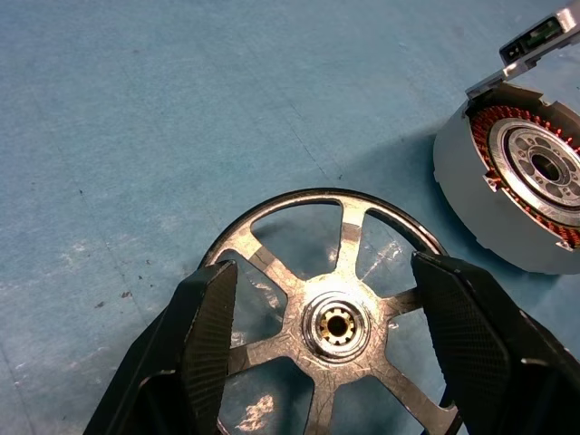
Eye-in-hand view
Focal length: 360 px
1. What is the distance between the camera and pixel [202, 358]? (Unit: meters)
~0.074 m
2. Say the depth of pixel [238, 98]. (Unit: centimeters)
~16.0 cm
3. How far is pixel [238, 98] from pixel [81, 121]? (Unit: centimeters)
~6.4 cm
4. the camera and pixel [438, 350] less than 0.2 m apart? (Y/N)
Y
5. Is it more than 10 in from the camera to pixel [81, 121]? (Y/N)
N
